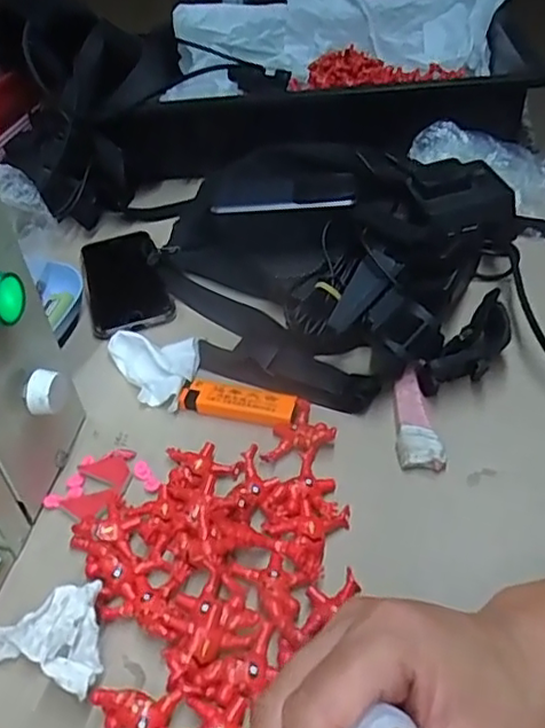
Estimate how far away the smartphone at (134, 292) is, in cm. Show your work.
Opposite edges: (115, 236), (139, 329)
Real span across the view ~ 8.4 cm
Span in pixels = sqrt((139 - 115)**2 + (329 - 236)**2) = 96 px
Focal length ~ 640 px
Depth = focal length * real span / span in pixels = 640 * 8.4 / 96 = 56.0 cm
